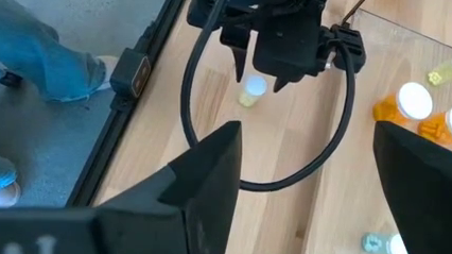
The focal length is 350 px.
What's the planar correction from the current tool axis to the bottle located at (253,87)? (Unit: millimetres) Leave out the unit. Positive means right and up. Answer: [-31, -96]
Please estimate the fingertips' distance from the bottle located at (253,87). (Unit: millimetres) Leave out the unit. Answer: 306
